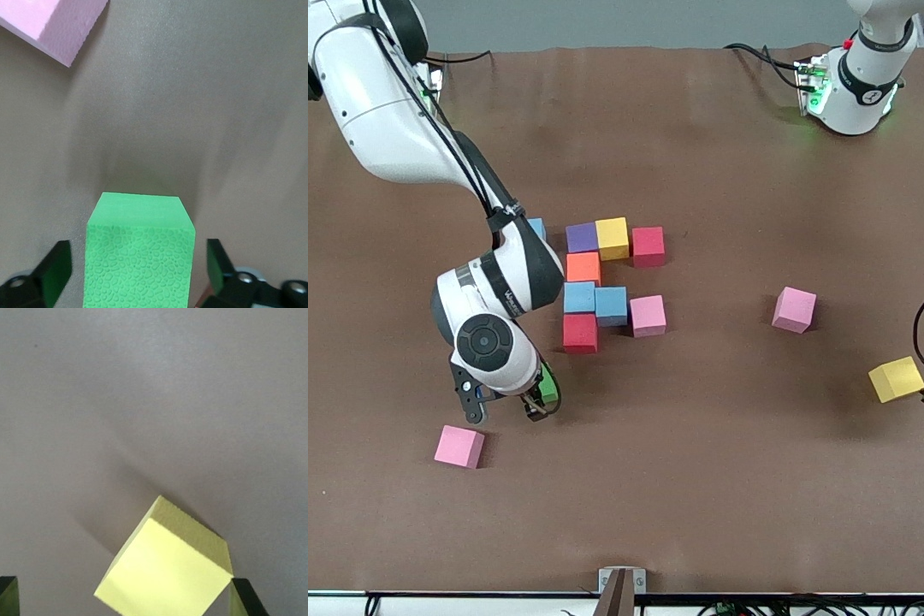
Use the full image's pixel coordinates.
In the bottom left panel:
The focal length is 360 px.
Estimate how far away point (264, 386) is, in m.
0.25
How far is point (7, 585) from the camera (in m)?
0.14
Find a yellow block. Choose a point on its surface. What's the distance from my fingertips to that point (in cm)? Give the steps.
Where the fingertips would meet: at (123, 598), depth ~ 16.4 cm
Yellow block: at (166, 583), depth ~ 21.4 cm
Forward = object depth - fingertip depth = 21.4 - 16.4 = 5.0 cm
Right of the fingertips ~ 2.3 cm
Down from the fingertips ~ 1.0 cm
Straight-line distance = sqrt(forward**2 + right**2 + down**2) = sqrt(5.0**2 + 2.3**2 + 1.0**2) = 5.6 cm
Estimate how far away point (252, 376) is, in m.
0.25
